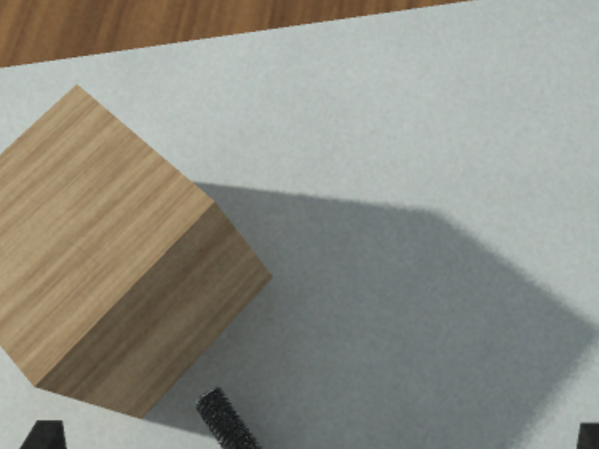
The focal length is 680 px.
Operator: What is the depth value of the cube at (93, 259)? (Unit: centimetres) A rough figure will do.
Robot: 14
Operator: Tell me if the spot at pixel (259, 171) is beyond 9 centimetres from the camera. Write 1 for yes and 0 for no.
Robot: 1
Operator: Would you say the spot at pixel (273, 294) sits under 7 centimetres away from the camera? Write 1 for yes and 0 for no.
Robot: 0
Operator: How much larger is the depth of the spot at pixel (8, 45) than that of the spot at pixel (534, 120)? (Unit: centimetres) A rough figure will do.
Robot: 5
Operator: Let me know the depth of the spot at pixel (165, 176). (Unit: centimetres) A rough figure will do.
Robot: 14
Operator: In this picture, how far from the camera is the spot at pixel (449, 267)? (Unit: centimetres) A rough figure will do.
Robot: 17
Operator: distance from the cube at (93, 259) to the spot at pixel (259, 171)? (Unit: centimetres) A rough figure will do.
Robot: 7
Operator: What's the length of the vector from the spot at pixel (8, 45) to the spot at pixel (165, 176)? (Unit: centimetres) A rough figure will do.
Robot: 13
